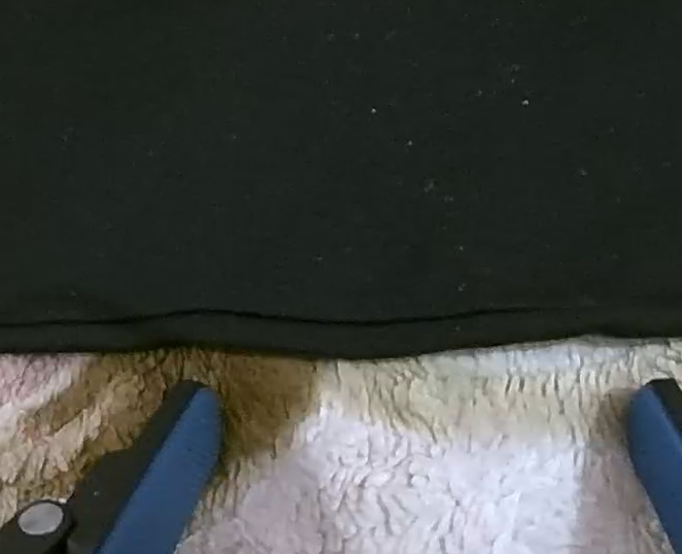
Please compare the spot at pixel (335, 479) and the spot at pixel (29, 83) and say which is nearer to the camera. Tell me briefly. Answer: The spot at pixel (335, 479).
When you look at this photo, can you tell me which of the two, the spot at pixel (10, 133) or the spot at pixel (69, 408), is positioned farther away from the camera that took it? Answer in a sentence. Answer: I think the spot at pixel (10, 133).
What's the range from the camera to the spot at pixel (238, 306) in mm? Answer in a sentence. Answer: It's about 129 millimetres away.
Roughly how far is the spot at pixel (335, 479) from the spot at pixel (211, 347) in the actual scene in mm? Tell me briefly. Answer: Estimated: 38 millimetres.
